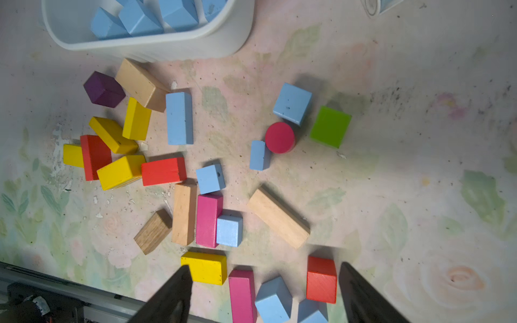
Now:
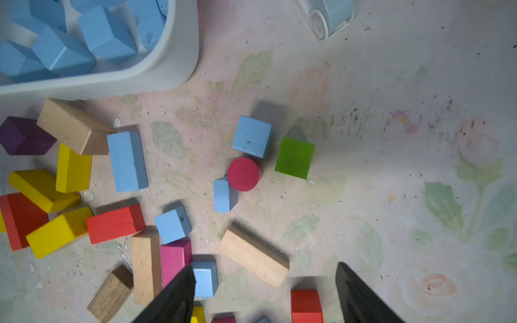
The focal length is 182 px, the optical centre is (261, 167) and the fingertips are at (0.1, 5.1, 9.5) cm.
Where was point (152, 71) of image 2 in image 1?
[213, 35]
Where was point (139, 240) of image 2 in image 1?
[181, 187]
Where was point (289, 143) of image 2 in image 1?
[326, 112]
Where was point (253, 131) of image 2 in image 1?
[294, 97]
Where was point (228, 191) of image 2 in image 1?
[263, 152]
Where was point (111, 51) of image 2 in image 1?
[178, 20]
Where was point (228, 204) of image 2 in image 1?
[262, 163]
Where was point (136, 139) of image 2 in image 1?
[188, 100]
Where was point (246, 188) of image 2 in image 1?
[281, 150]
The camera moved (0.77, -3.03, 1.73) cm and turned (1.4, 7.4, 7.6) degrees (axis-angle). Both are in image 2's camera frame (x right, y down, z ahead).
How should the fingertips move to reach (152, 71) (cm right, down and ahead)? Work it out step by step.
Match in image 1: (213, 35)
Lens distortion: small, but non-square pixels can throw off triangulation
Estimated depth ≈ 14.4 cm
Right of the camera ≈ -8.7 cm
Down from the camera ≈ -7.1 cm
From the fingertips = (right, down, depth) − fingertips = (-8.7, -7.1, 14.4) − (0.1, 5.1, 9.5) = (-8.8, -12.2, 4.9) cm
Between the fingers? no
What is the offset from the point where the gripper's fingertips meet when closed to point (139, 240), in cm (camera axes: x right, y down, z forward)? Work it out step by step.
Match in image 1: (181, 187)
Lens distortion: small, but non-square pixels can throw off triangulation
Estimated depth ≈ 20.2 cm
Right of the camera ≈ -13.6 cm
Down from the camera ≈ 7.6 cm
From the fingertips = (right, down, depth) − fingertips = (-13.6, 7.6, 20.2) − (0.1, 5.1, 9.5) = (-13.7, 2.5, 10.7) cm
Between the fingers? no
